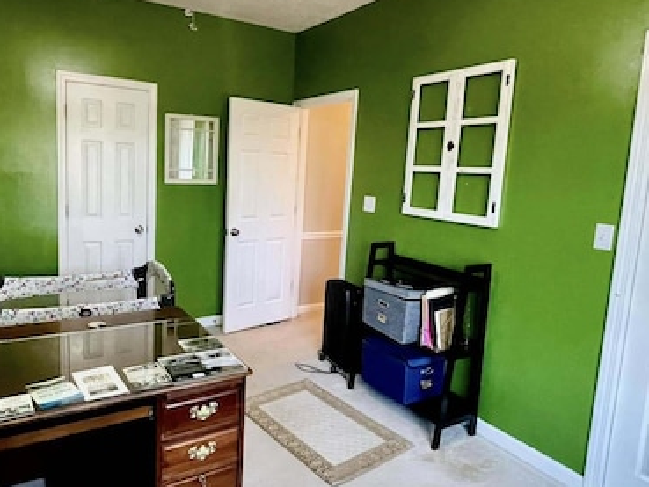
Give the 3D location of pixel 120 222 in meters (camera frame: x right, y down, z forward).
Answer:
(-1.68, -0.18, 3.45)

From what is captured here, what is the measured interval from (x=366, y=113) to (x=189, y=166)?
1.56 metres

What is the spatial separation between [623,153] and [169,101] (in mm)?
3061

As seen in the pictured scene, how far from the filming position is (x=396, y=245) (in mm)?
3277

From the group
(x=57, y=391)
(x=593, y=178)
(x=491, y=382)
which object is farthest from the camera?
(x=491, y=382)

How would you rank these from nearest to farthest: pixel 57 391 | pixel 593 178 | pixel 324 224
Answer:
1. pixel 57 391
2. pixel 593 178
3. pixel 324 224

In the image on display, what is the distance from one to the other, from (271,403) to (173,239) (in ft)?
5.52

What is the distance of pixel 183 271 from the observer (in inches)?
152

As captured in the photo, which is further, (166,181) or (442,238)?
(166,181)

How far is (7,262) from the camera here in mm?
3009

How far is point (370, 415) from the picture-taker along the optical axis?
2.87 meters

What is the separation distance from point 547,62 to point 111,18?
2.97 meters

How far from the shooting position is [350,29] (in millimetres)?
3546

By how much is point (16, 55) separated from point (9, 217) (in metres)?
1.14

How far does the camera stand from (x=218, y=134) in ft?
12.7

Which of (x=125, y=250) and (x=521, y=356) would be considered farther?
(x=125, y=250)

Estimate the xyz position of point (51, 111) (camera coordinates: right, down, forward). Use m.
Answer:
(-2.02, -0.97, 3.02)

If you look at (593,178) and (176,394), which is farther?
(593,178)

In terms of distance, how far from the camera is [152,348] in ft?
5.64

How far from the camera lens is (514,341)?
8.59 feet

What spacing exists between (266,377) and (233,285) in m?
1.02

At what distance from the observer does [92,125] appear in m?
3.21

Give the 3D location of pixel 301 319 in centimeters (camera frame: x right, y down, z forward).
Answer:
(-27, 76, 459)
